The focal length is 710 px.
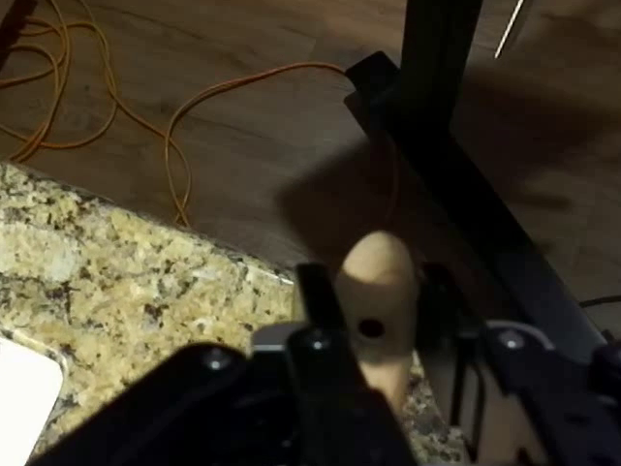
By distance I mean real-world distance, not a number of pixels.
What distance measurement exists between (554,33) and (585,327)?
0.574 metres

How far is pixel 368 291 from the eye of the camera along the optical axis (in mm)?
167

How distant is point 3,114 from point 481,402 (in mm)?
1439

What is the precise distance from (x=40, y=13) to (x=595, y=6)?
1.095 meters

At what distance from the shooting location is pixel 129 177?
1338 millimetres

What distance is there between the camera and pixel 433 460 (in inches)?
13.71

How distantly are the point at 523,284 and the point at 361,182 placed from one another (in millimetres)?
337

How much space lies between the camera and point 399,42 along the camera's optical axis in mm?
1388

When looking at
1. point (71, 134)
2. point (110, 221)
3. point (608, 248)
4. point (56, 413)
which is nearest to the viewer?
point (56, 413)

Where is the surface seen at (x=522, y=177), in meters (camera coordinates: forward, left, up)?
(1.301, -0.374, 0.098)

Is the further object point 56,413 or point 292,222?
point 292,222

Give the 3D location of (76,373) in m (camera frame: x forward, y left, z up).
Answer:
(0.368, 0.125, -0.075)

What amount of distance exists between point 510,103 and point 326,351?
4.251ft

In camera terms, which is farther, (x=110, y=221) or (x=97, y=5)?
(x=97, y=5)

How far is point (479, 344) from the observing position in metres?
0.132

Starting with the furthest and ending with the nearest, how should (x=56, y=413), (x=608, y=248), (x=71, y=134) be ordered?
(x=71, y=134), (x=608, y=248), (x=56, y=413)

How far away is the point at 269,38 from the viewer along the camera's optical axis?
1406mm

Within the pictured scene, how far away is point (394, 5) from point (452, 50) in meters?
0.519

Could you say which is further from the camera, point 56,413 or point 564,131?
point 564,131

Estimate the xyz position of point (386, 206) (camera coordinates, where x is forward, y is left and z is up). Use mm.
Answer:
(1299, -134, 47)

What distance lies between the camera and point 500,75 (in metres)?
1.359

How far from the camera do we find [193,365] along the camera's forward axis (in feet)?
0.381

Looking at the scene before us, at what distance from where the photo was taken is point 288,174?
132.5cm
